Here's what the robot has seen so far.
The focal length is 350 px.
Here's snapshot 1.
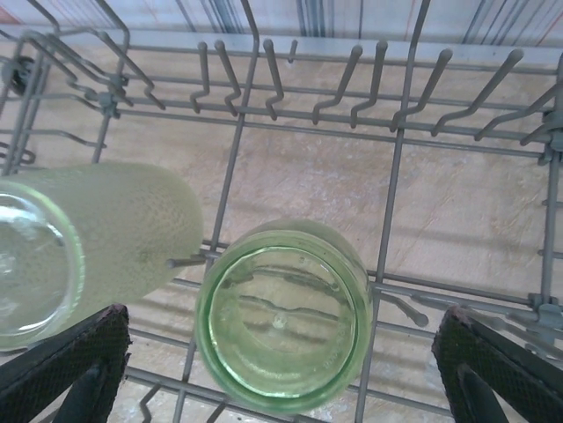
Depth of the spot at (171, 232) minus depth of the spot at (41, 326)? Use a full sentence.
The additional distance from the camera to the spot at (171, 232), beyond the spot at (41, 326), is 5.9cm.
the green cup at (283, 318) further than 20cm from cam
no
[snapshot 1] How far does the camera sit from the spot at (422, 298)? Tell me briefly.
Measured from the camera, the spot at (422, 298) is 22.8cm away.
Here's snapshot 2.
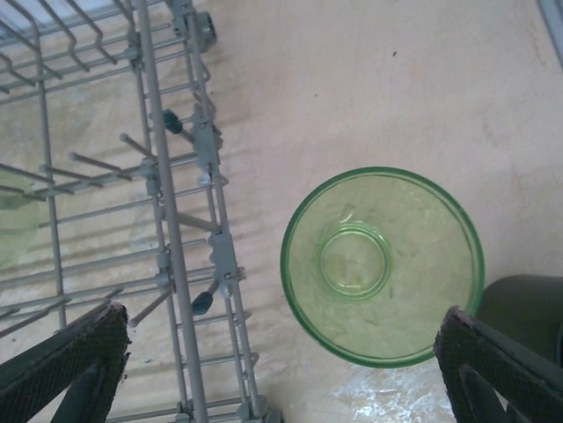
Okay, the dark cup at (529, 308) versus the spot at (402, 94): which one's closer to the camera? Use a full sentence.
In the depth comparison of the dark cup at (529, 308) and the spot at (402, 94), the closer one is the dark cup at (529, 308).
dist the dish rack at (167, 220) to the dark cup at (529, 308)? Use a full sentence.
The 3D distance between the dish rack at (167, 220) and the dark cup at (529, 308) comes to 21.0cm.
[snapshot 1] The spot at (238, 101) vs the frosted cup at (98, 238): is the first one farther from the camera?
yes
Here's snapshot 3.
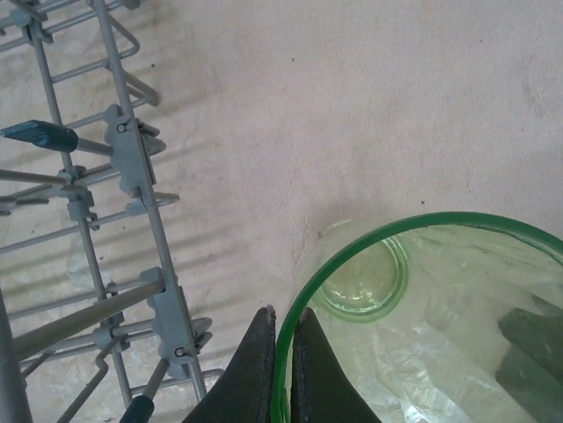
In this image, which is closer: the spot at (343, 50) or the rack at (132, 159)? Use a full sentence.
Between the spot at (343, 50) and the rack at (132, 159), the one closer to the camera is the rack at (132, 159).
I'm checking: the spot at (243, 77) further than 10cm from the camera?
yes
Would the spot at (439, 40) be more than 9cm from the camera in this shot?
yes
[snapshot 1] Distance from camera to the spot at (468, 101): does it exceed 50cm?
no
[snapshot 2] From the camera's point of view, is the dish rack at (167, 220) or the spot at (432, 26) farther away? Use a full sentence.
Comparing the spot at (432, 26) with the dish rack at (167, 220), the object at greater depth is the spot at (432, 26).
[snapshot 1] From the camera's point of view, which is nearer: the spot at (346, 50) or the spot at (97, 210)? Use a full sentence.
Between the spot at (346, 50) and the spot at (97, 210), the one closer to the camera is the spot at (97, 210).
